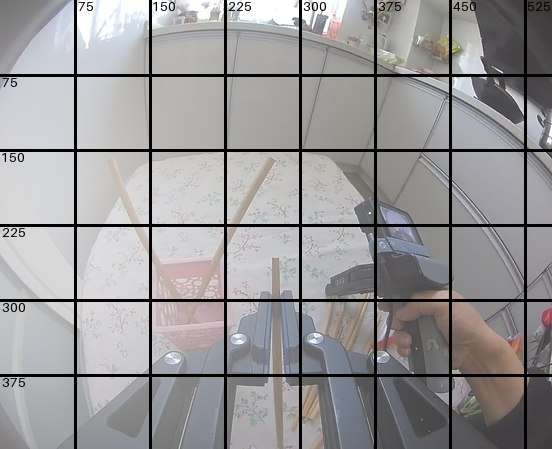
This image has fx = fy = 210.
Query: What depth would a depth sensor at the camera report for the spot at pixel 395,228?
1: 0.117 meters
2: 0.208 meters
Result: 2
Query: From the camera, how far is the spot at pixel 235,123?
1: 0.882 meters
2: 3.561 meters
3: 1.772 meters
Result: 1
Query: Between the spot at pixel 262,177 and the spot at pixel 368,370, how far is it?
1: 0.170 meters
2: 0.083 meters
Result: 1
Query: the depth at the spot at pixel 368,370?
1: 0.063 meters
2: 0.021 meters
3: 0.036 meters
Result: 1
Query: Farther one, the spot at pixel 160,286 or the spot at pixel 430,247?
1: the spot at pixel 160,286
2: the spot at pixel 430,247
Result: 2
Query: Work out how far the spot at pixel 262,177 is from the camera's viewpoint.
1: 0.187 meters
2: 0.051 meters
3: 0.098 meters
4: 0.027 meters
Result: 1
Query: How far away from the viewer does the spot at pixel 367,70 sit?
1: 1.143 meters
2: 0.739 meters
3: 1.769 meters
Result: 2
